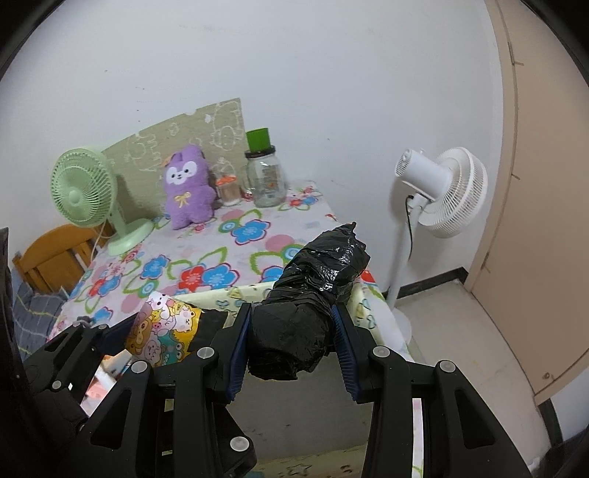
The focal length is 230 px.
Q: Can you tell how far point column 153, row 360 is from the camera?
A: Maybe 11 cm.
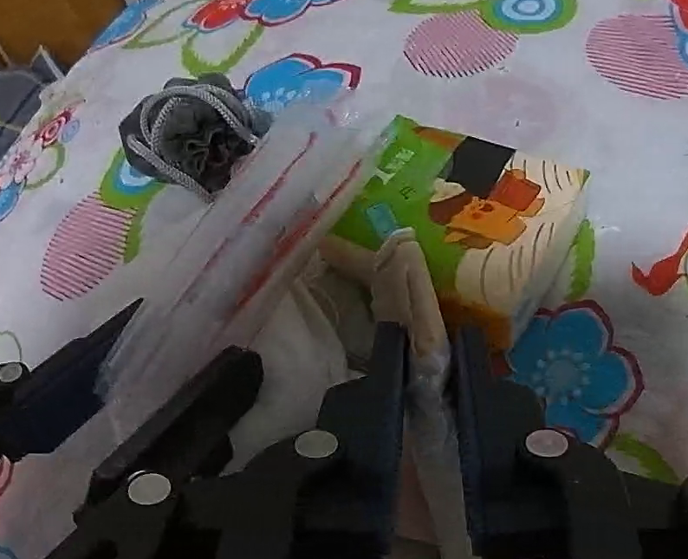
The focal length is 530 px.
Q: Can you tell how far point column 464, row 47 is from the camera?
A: Maybe 22 cm.
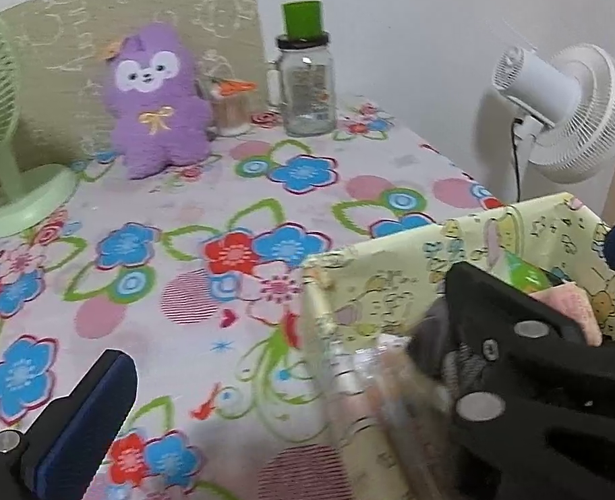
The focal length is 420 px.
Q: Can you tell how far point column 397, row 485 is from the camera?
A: Maybe 12 cm.
